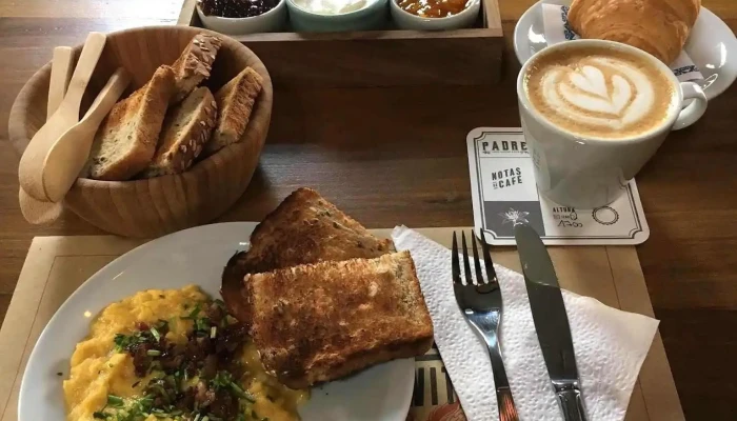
How far is the wooden spoon at [54, 101] away from the coaster at [528, 205]?
A) 1.031 metres
B) 0.555 metres
C) 0.299 metres
C
Using depth, how far is the toasted bread slice at [337, 317] from the wooden bowl at [158, 191]?
A) 0.071 metres
B) 0.384 metres
C) 0.219 metres
D) 0.124 metres
D
Would the wooden spoon at [54, 101] be more than 0.3 metres from the camera in this shot?
A) No
B) Yes
B
What's the camera depth reading for the point at [13, 319]?
A) 1.040 metres
B) 0.294 metres
C) 0.553 metres
D) 0.156 metres
C
